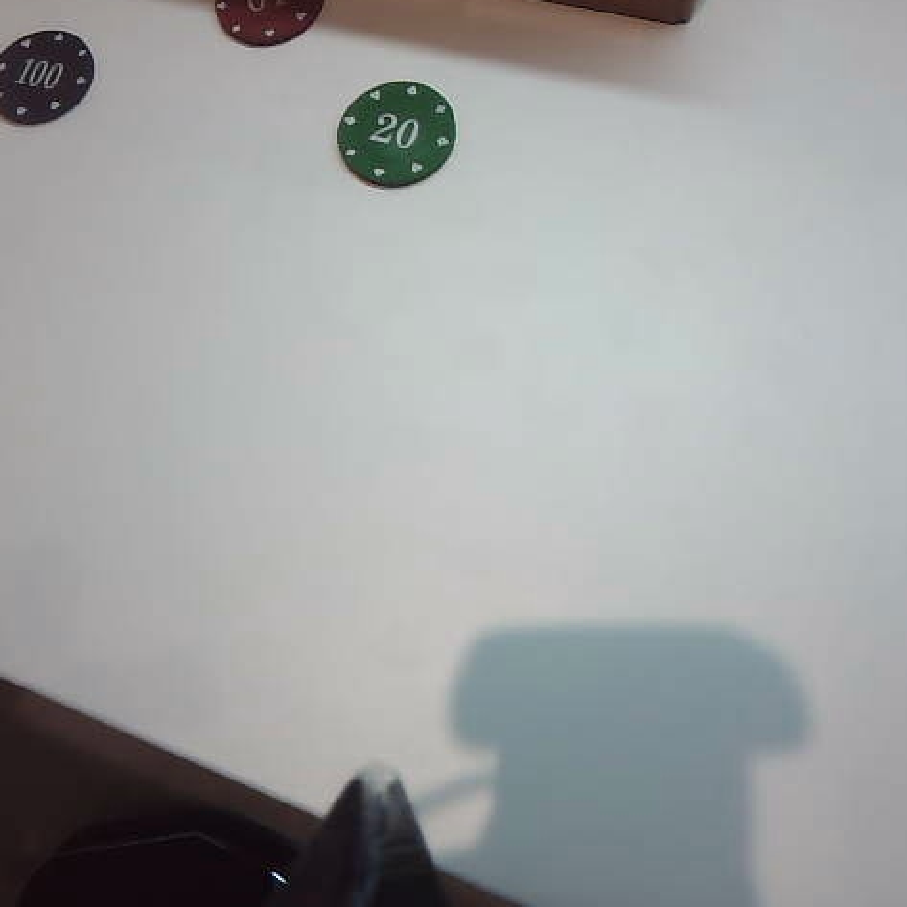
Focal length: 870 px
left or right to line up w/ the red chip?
left

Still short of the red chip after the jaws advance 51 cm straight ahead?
no

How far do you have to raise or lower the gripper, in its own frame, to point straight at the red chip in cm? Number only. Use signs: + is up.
4.9

